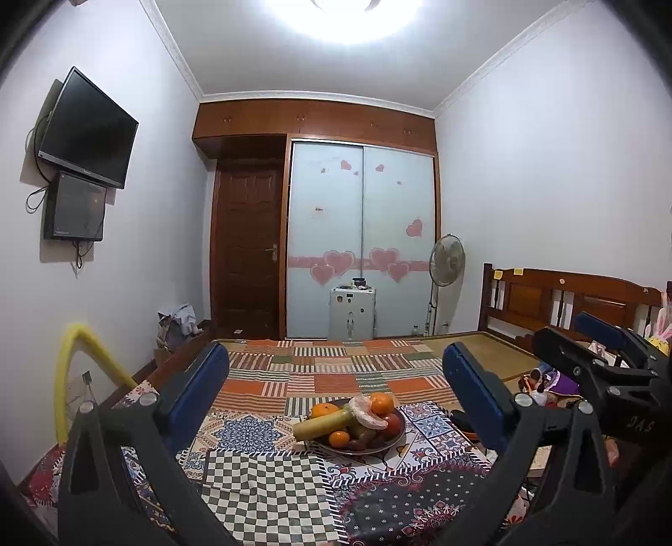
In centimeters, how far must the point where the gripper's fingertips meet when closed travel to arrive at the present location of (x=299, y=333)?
231.5

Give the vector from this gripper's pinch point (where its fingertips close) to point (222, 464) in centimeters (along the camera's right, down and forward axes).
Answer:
(-18.9, 28.5, 17.4)

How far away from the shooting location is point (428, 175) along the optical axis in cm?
244.0

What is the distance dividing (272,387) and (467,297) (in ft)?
5.728

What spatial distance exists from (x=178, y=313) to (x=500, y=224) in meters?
2.517

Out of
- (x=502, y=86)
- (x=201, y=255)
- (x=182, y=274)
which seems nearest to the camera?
(x=502, y=86)

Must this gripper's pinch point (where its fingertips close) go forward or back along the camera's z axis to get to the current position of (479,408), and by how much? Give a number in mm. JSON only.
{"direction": "back", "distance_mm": 59}

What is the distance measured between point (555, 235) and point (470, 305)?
1020 mm

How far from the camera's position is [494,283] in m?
1.632

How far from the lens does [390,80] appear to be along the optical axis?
1.867 m

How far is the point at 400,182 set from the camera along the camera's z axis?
2409 mm

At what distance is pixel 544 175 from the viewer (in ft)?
3.574

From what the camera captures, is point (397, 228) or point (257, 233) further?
point (257, 233)

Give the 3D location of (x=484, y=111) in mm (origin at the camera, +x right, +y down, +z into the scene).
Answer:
(1199, -1296, 1539)

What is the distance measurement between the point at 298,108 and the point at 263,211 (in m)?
1.210

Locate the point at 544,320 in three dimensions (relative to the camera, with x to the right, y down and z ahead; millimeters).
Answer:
(1208, 289, 1126)

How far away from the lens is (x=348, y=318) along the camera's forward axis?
6.648ft

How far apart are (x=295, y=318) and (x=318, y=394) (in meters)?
1.467

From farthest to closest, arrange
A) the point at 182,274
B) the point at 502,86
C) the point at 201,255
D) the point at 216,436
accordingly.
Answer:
1. the point at 201,255
2. the point at 182,274
3. the point at 502,86
4. the point at 216,436

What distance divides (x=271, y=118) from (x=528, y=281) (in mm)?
2563

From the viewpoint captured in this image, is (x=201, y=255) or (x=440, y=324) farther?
(x=201, y=255)

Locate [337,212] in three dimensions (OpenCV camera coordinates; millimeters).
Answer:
(5, -545, 2359)

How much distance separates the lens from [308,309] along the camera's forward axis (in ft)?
7.749

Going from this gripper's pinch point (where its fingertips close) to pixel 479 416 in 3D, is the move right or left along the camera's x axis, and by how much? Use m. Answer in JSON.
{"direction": "right", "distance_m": 0.051}

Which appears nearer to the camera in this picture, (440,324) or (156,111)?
(156,111)

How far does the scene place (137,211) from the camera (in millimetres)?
1360

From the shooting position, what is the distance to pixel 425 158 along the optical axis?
7.966 ft
